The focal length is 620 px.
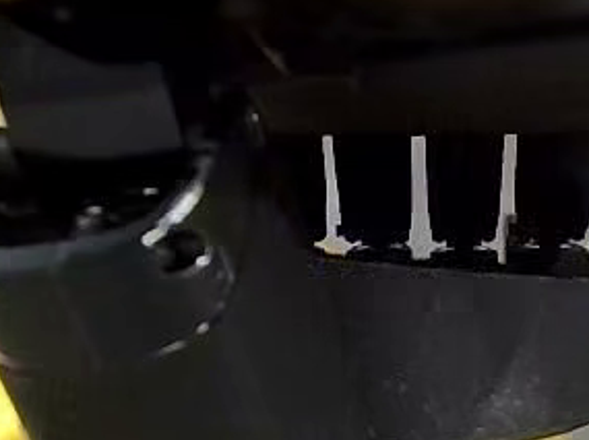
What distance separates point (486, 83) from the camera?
0.204ft

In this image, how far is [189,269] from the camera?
60 mm

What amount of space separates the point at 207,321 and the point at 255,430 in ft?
0.04

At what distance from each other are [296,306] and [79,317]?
2.1 cm

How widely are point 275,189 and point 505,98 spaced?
0.03 meters

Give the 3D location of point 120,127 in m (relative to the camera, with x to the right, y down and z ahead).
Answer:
(-0.015, -0.008, 0.063)

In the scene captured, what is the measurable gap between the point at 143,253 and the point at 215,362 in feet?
0.04

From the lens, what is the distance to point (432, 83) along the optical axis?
0.06 m

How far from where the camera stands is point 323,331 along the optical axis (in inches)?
2.76

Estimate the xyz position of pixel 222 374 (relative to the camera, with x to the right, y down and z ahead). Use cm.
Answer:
(-0.7, 1.5, 6.2)

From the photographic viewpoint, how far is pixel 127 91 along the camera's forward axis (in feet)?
0.20

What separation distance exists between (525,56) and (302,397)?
0.136 feet

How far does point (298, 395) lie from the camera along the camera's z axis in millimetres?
67

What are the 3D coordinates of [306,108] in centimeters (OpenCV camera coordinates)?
(0.2, -1.2, 6.9)

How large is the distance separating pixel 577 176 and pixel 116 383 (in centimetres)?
8.3

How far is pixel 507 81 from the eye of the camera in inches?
2.42

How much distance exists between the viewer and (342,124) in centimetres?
7.2

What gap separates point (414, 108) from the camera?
0.07 m
